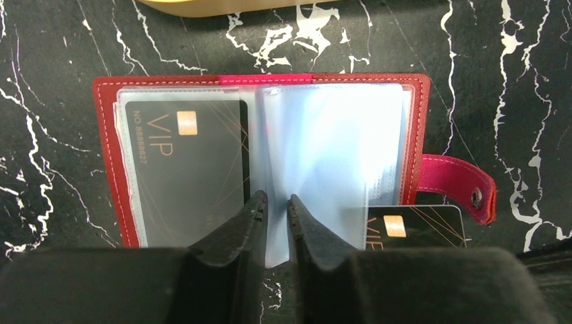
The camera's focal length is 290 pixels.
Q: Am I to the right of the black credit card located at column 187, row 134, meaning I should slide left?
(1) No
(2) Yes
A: (2)
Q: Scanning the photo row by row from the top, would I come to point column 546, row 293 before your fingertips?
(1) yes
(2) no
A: (2)
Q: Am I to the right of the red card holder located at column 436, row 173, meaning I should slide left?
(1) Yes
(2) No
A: (2)
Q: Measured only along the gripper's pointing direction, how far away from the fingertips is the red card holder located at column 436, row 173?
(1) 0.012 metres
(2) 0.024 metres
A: (1)
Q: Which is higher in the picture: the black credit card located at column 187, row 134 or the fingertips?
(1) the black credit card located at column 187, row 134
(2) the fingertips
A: (1)
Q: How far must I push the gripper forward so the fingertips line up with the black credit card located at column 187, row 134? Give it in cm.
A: 1.5 centimetres.
